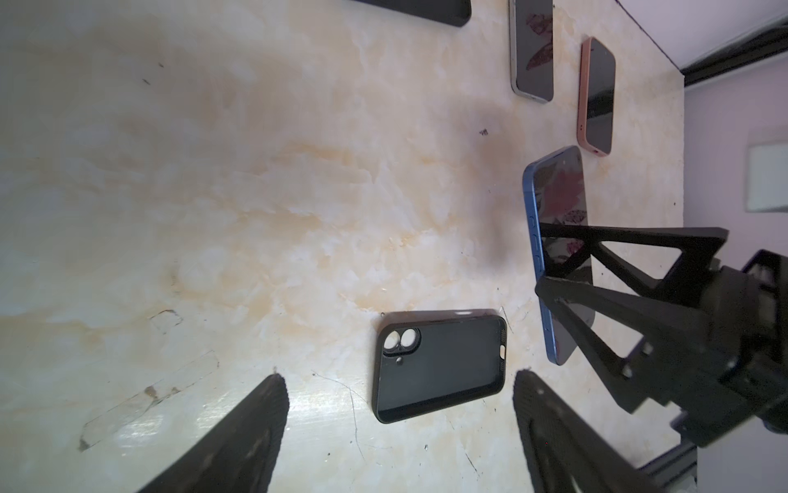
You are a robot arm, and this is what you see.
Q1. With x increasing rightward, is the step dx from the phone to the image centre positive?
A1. No

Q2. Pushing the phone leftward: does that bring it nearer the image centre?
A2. Yes

